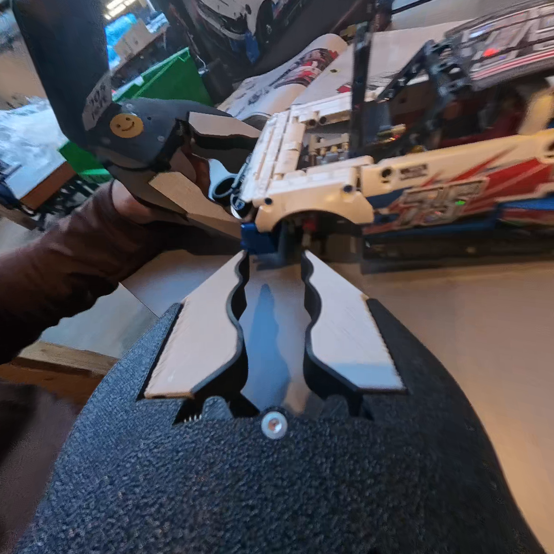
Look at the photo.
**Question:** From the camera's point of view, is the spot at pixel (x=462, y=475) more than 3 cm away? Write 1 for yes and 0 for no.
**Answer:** 1

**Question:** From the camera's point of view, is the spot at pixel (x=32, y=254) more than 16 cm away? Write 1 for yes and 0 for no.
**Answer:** 1

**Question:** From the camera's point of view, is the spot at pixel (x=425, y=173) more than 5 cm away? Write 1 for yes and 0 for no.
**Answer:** 1

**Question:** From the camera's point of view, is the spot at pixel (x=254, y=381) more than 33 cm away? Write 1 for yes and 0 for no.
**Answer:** 0

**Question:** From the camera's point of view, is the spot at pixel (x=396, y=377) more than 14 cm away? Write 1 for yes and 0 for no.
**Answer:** 0

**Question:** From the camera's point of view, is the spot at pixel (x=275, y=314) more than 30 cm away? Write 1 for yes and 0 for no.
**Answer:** 0

